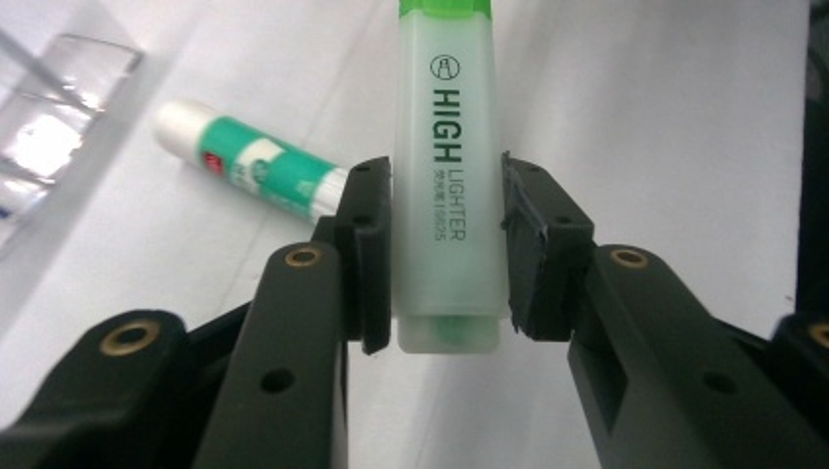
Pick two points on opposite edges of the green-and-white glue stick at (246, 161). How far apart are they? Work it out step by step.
Actual span ≈ 2.3 cm
Edges: (236, 184), (260, 131)
Span in pixels = sqrt((260 - 236)^2 + (184 - 131)^2) = 58 px
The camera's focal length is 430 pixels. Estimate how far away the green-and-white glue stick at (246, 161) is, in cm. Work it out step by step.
Depth = focal length * actual span / span in pixels = 430 * 2.3 / 58 = 17.1 cm
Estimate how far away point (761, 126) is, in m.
0.175
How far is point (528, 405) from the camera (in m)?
0.145
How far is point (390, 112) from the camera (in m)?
0.195
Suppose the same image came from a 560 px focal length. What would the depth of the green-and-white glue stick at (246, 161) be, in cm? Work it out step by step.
Depth = focal length * actual span / span in pixels = 560 * 2.3 / 58 = 22.2 cm
